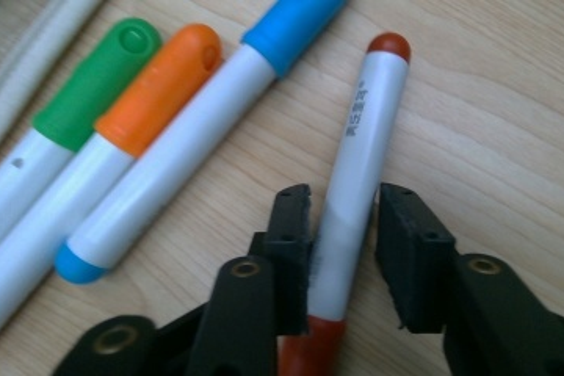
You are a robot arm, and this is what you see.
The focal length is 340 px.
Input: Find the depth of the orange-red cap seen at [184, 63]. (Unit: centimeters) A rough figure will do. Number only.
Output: 10
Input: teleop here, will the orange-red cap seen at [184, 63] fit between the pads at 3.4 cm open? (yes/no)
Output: Yes.
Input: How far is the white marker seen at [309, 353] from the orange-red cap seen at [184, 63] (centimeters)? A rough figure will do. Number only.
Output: 9
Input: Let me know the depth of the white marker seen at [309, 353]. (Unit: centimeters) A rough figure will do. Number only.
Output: 8
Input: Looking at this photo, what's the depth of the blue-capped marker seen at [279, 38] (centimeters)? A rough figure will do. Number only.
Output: 11
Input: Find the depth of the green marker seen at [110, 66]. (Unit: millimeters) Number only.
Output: 105
